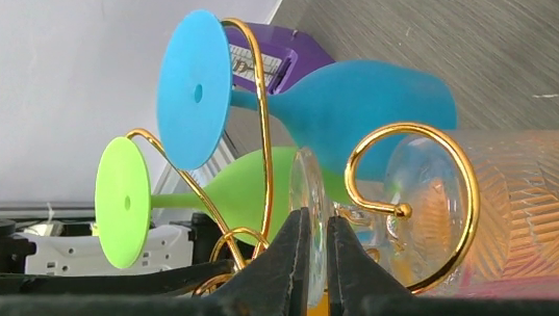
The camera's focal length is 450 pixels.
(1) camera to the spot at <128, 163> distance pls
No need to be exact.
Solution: 26 centimetres.
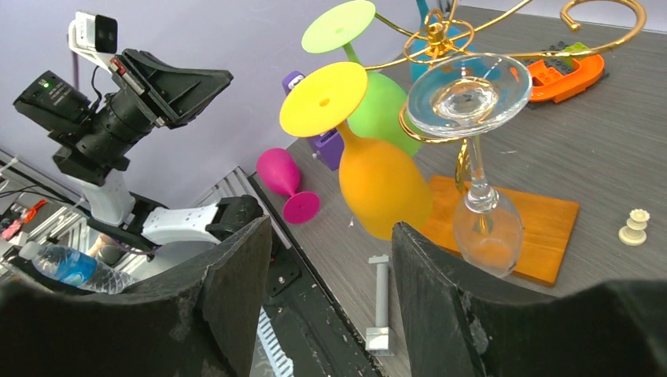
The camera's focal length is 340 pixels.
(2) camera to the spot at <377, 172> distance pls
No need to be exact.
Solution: 30 centimetres.
